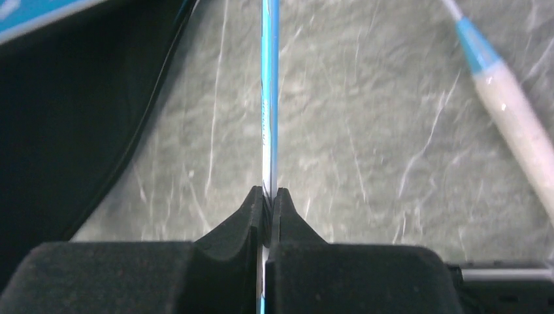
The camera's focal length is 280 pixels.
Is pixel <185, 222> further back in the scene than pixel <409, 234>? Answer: yes
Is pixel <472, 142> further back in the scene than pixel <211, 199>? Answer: no
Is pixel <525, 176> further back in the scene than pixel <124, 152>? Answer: no
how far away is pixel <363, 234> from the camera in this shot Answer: 31.4 centimeters
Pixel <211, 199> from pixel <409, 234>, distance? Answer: 23.4 centimeters
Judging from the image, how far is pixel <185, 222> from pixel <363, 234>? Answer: 22.8 centimeters
